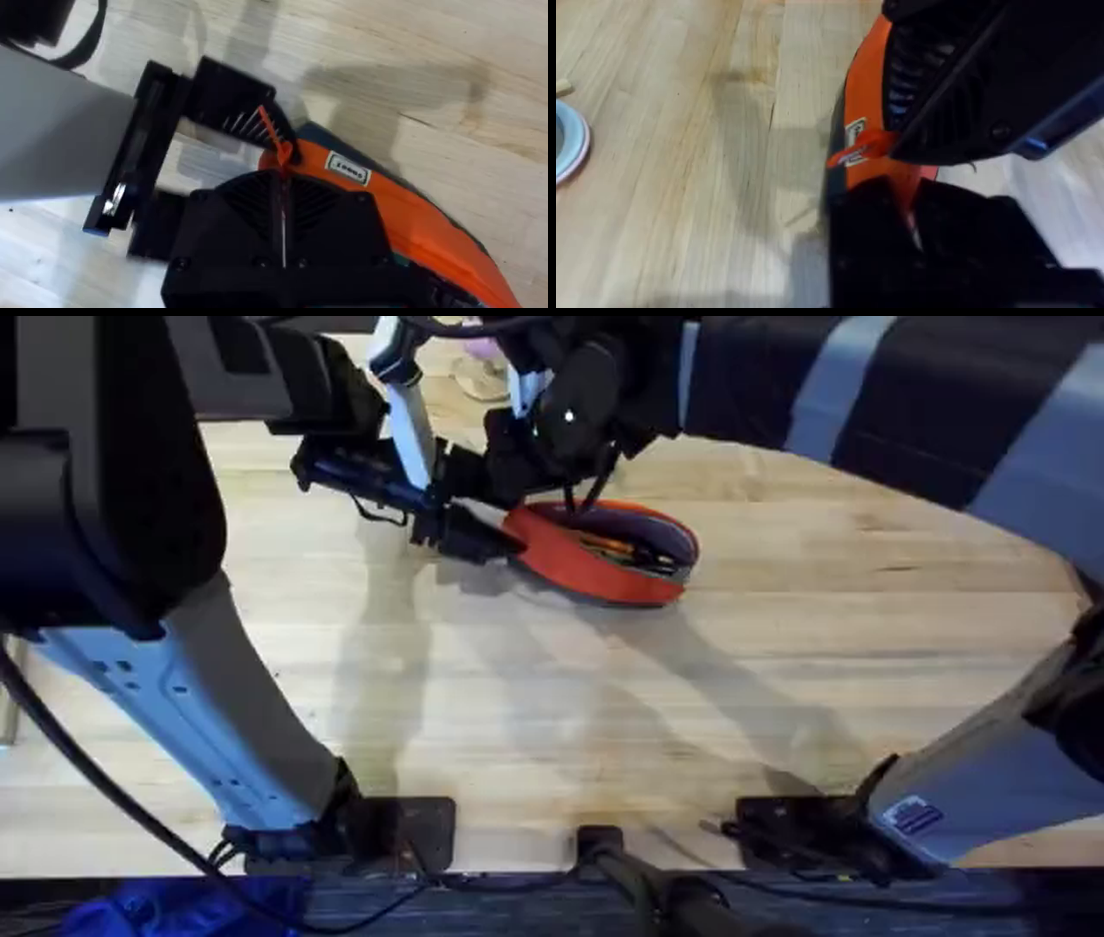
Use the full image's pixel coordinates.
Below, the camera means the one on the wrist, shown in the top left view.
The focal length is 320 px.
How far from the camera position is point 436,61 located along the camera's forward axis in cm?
27.9

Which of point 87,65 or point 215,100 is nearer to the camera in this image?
point 215,100

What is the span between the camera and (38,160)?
0.119 meters

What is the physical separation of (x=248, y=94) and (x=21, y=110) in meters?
0.108

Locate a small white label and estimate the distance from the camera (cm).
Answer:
(347, 169), 22.9 cm

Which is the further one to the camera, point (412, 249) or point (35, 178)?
point (412, 249)

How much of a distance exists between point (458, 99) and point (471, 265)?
14.2 centimetres

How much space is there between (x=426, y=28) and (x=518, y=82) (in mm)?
90

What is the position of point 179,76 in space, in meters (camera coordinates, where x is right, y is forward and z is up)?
(-0.049, 0.168, 0.040)

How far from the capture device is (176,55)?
0.318m

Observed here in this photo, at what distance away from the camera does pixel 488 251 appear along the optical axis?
0.962 ft

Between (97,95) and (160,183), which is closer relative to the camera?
(97,95)

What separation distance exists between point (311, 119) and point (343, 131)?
31 millimetres

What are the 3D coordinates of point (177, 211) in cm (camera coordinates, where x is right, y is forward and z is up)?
(-5.4, 18.1, -3.2)

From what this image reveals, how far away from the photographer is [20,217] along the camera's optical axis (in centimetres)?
37.1

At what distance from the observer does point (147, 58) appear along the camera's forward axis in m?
0.323

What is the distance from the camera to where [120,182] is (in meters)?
0.164

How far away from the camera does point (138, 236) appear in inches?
6.63
